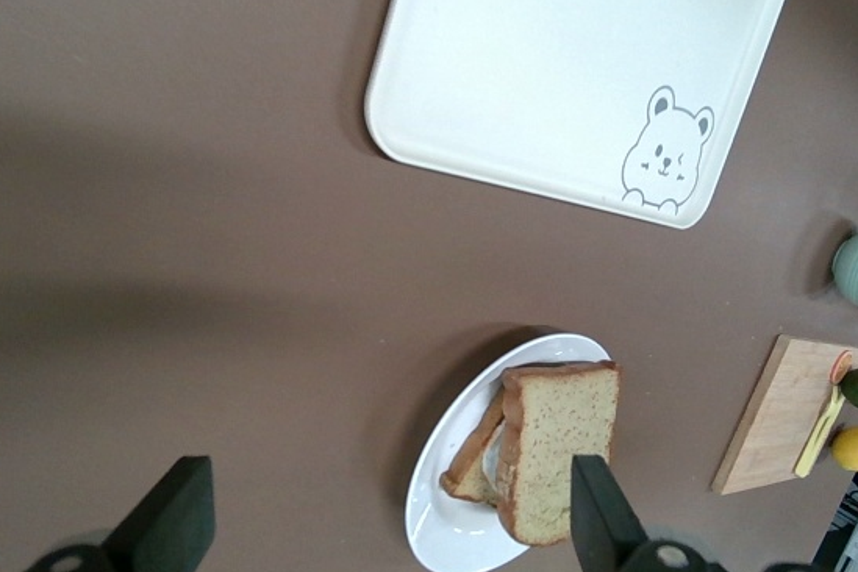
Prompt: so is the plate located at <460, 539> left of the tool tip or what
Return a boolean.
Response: False

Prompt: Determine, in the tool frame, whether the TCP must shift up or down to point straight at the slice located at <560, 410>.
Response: Down.

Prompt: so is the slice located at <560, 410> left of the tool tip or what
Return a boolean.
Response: False

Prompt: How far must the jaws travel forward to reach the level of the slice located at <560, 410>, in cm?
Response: 28.9 cm.

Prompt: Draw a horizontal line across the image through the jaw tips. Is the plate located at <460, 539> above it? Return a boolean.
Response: False.

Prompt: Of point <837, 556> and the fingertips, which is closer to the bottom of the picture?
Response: Point <837, 556>.

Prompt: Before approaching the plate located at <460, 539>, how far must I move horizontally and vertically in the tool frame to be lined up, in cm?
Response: Right 3.3 cm and down 21.5 cm.

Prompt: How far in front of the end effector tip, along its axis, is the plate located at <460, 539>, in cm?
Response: 31.5 cm.

